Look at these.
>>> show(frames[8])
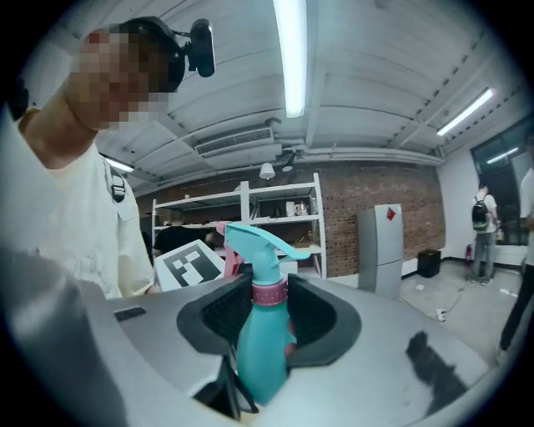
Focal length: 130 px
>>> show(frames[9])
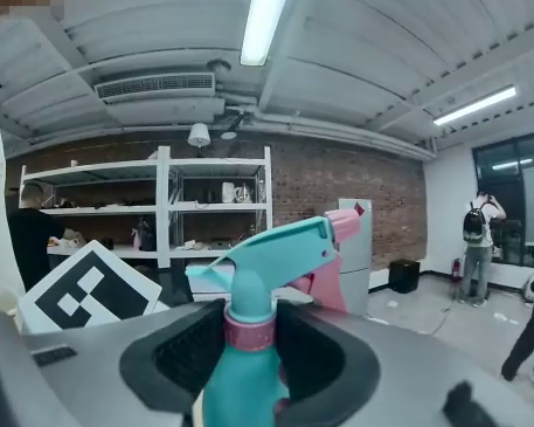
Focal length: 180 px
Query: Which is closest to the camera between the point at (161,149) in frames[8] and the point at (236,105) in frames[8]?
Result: the point at (236,105) in frames[8]
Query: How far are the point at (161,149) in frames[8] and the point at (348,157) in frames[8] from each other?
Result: ~3.58 metres
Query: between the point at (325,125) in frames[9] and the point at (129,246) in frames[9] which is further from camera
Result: the point at (325,125) in frames[9]
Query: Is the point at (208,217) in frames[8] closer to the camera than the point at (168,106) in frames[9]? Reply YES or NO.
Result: NO
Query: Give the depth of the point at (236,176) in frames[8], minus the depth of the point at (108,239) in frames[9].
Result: 1.12 metres
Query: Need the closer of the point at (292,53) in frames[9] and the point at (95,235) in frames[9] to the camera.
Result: the point at (292,53) in frames[9]
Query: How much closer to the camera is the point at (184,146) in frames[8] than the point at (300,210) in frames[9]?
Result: 0.81 metres
